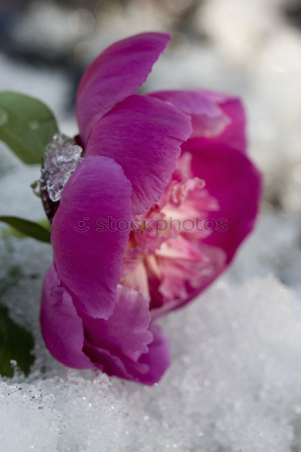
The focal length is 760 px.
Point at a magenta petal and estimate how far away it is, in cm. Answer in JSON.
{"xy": [83, 238], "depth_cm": 20.0}
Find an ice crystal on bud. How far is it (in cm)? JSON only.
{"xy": [58, 165], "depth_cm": 22.2}
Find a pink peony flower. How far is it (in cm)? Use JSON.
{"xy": [144, 187], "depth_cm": 20.4}
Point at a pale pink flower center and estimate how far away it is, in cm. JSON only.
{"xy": [173, 243], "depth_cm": 24.2}
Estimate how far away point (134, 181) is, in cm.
20.3
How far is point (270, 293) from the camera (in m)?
0.280
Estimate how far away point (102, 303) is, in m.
0.200
